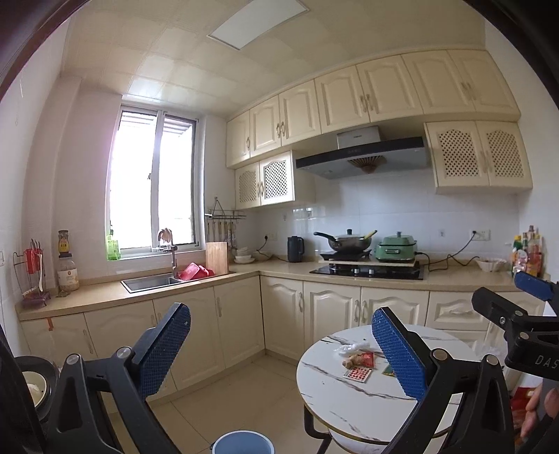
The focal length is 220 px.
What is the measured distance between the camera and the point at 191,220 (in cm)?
199.4

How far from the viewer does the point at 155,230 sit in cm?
167.9

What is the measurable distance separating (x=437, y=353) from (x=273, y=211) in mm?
2327

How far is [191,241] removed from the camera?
6.513ft

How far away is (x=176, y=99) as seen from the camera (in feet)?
5.294

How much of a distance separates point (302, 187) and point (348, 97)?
88.5 centimetres

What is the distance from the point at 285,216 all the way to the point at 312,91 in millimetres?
1257

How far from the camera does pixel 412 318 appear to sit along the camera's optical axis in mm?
1027

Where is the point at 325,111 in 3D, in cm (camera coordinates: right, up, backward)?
(33.7, 101.1, -142.3)

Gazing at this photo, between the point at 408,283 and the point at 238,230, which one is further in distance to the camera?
the point at 238,230

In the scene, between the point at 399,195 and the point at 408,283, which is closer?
the point at 408,283

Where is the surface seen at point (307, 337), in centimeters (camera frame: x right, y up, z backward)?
(19.0, -66.3, -148.5)

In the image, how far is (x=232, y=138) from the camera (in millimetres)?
2144

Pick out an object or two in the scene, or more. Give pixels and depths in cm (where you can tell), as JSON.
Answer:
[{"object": "dark pot", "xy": [33, 384]}, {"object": "red packet", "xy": [365, 359], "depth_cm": 43.9}]

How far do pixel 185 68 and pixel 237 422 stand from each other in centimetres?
248.8

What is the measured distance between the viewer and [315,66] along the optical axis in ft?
4.459

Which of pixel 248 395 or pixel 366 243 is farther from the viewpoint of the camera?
pixel 366 243

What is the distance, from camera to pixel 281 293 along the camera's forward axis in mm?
1608
